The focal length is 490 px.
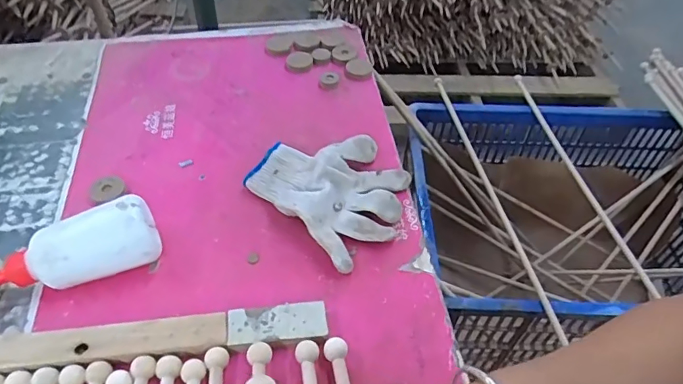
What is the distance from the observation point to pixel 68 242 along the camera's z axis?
40.5 centimetres

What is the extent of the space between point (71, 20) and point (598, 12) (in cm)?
150.6

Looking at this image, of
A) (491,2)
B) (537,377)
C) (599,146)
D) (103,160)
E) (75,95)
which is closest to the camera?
(537,377)

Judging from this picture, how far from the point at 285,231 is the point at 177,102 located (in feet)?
0.791

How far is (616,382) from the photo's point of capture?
0.994 feet

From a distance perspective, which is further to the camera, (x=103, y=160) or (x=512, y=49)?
(x=512, y=49)

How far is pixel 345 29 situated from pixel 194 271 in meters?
0.413

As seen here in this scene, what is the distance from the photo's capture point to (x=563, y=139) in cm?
105.2

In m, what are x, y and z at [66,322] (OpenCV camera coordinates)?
(-0.237, 0.113, 0.424)

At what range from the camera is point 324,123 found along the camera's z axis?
0.581 metres

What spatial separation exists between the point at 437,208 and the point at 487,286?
22.9cm

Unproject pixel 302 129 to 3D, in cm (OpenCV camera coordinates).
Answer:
(-4.6, -7.3, 57.6)

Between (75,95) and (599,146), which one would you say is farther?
(599,146)

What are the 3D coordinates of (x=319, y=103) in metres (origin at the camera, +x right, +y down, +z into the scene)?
(-0.027, -0.109, 0.604)

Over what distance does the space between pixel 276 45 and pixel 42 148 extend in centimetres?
31.4

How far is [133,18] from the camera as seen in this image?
1586 mm

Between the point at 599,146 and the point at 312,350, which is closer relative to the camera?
the point at 312,350

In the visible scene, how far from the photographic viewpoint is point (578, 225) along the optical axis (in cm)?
112.0

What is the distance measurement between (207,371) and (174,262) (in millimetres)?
118

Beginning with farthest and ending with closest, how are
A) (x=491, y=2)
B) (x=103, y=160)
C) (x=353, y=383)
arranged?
(x=491, y=2)
(x=103, y=160)
(x=353, y=383)

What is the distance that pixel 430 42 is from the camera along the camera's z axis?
1.569m

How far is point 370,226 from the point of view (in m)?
0.476

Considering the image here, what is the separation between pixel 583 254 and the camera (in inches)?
43.61
